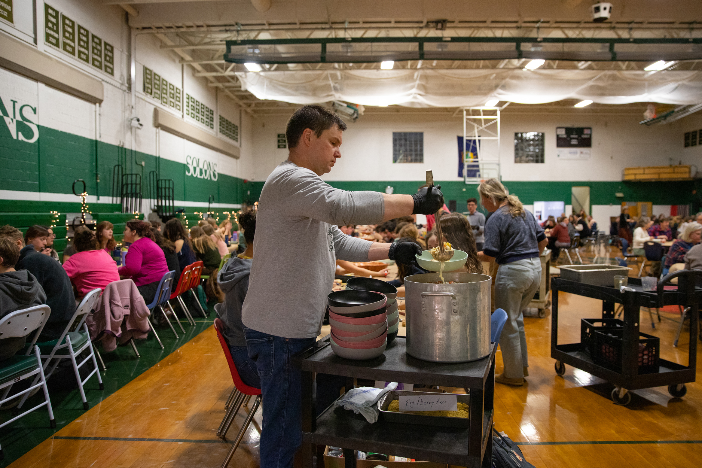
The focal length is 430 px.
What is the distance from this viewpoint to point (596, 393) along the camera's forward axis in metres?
3.54

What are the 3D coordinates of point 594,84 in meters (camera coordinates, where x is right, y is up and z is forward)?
(4.86, 2.98, 8.41)

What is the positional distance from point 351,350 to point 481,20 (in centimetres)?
1043

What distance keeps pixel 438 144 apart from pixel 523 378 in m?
16.3

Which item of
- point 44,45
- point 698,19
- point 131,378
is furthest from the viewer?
point 698,19

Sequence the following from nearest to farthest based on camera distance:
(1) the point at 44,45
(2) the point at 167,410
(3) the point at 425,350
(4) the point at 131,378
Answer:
1. (3) the point at 425,350
2. (2) the point at 167,410
3. (4) the point at 131,378
4. (1) the point at 44,45

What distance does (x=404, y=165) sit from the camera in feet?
62.0

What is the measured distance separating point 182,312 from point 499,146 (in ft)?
38.9

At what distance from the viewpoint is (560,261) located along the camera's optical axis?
12.4 m

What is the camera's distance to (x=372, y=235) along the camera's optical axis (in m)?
9.30

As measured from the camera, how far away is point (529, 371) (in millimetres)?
4065

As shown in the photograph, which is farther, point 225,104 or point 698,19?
point 225,104

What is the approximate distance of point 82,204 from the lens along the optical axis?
7894 mm

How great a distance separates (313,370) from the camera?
141cm

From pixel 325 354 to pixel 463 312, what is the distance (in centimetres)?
50

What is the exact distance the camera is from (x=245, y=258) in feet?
9.46

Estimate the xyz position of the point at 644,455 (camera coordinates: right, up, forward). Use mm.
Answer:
(1792, -1356, 2578)

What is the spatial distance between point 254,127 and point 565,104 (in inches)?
536

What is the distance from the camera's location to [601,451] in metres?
2.63

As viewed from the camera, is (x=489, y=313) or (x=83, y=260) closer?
(x=489, y=313)

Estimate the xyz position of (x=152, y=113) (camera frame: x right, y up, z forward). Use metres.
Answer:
(-4.93, 2.98, 10.75)

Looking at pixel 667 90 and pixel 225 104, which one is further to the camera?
pixel 225 104

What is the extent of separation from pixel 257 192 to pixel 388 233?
11013 millimetres
